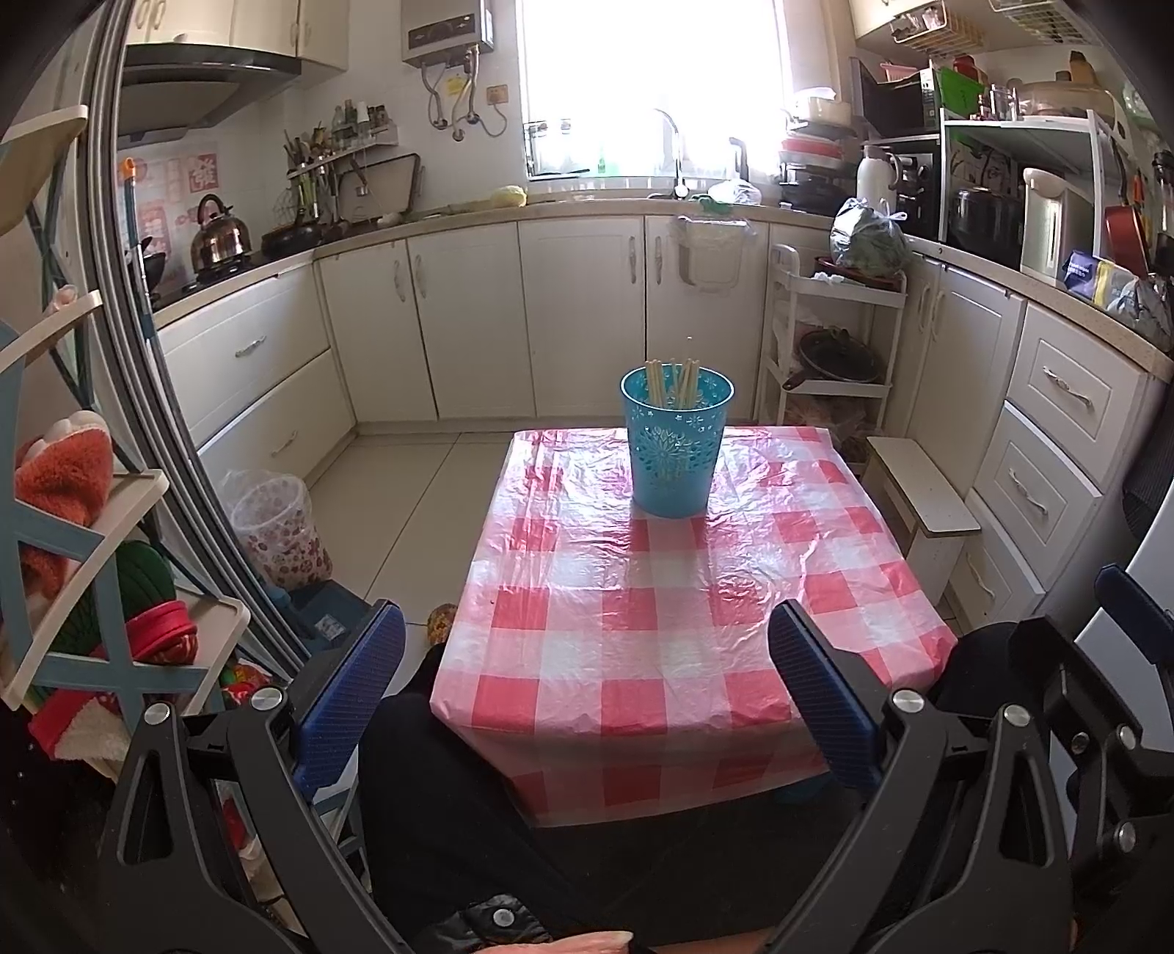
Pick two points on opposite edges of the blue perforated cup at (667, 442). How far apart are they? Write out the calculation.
Actual size ≈ 10.7 cm
Edges: (628, 441), (720, 444)
Size in pixels = √((720 − 628)² + (444 − 441)²) = 92 px
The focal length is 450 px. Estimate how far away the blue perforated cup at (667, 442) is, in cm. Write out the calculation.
Distance = focal length × actual size ÷ size in pixels = 450 × 10.7 ÷ 92 = 52.3 cm
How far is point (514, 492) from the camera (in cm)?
60.6
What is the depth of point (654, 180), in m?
1.519
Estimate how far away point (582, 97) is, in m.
1.357
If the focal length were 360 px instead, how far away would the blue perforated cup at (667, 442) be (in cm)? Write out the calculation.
Distance = focal length × actual size ÷ size in pixels = 360 × 10.7 ÷ 92 = 41.9 cm
